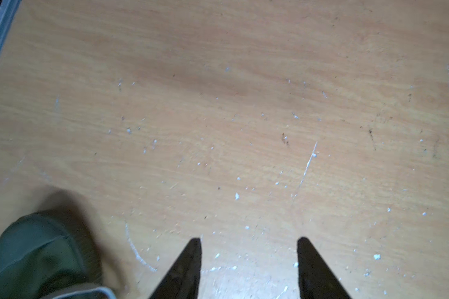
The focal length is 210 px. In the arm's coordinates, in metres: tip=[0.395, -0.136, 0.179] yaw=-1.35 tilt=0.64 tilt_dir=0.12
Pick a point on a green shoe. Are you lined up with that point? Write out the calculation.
Green shoe: pixel (47, 264)
Going straight down, the gripper lands at: (234, 196)
Gap right in the image: about -0.202 m
Gap up in the image: about -0.061 m
Image right, in the arm's axes = (cos(yaw), sin(yaw)) = (cos(-1.35), sin(-1.35)) = (0.219, -0.976)
Image up, in the arm's axes = (-sin(yaw), cos(yaw)) = (0.976, 0.219)
Move = gap right * image right + gap up * image up = -0.202 * (0.219, -0.976) + (-0.061) * (0.976, 0.219) = (-0.104, 0.184) m
Goal = tip + move = (0.395, -0.136) + (-0.104, 0.184) = (0.291, 0.048) m
Length of the move = sqrt((-0.104)^2 + 0.184^2) = 0.211 m
Lined up (within 0.02 m)? 0.211 >= 0.02, so no
